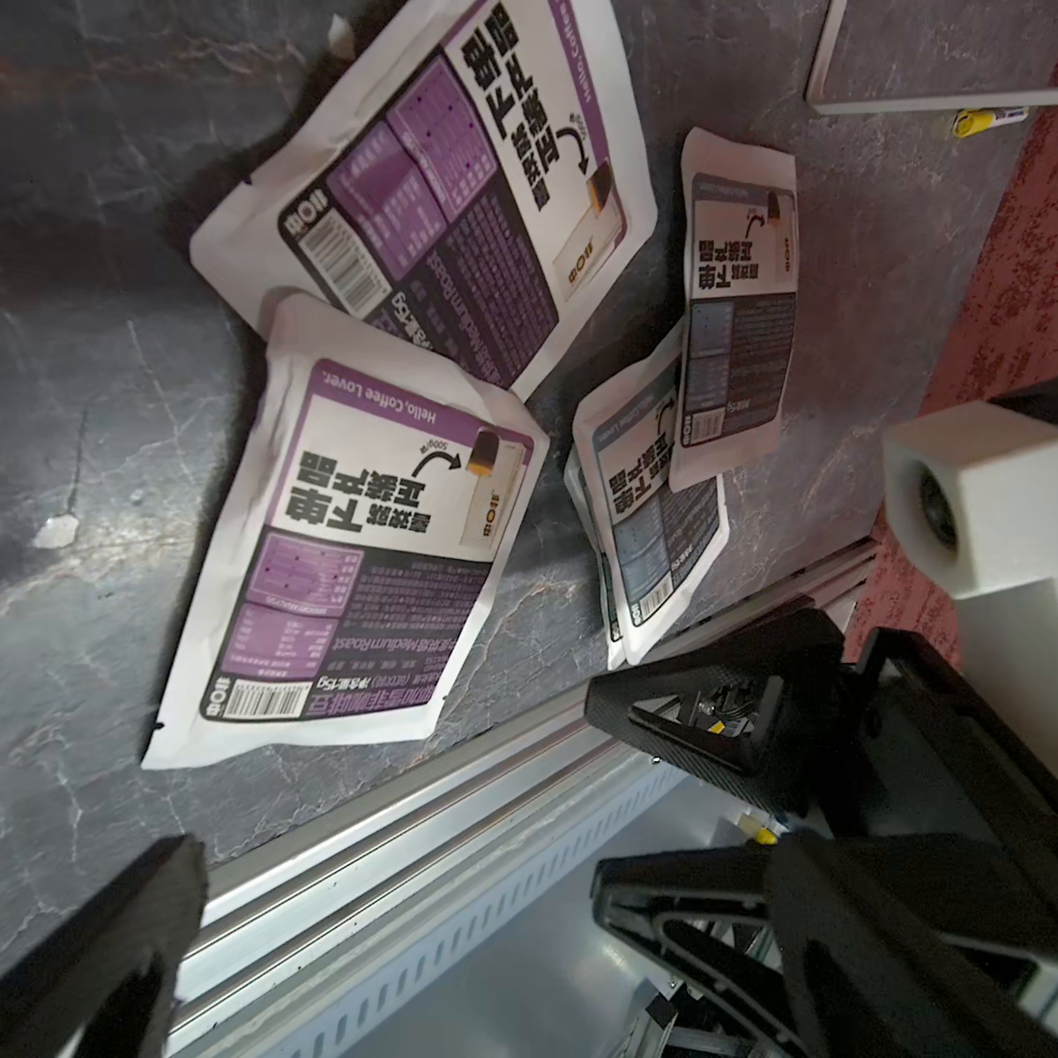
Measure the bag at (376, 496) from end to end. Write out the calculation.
Physical size ≈ 11.4 cm
Edges: (304, 744), (419, 354)
Size in pixels = √((419 - 304)² + (744 - 354)²) = 407 px
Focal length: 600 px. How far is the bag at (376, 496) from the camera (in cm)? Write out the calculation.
Distance from the camera = focal length · physical size / size in pixels = 600 · 11.4 / 407 = 16.8 cm
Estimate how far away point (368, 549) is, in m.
0.161
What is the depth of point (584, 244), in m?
0.183
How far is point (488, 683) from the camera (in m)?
0.252
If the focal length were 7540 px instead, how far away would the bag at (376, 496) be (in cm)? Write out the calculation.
Distance from the camera = focal length · physical size / size in pixels = 7540 · 11.4 / 407 = 211.2 cm
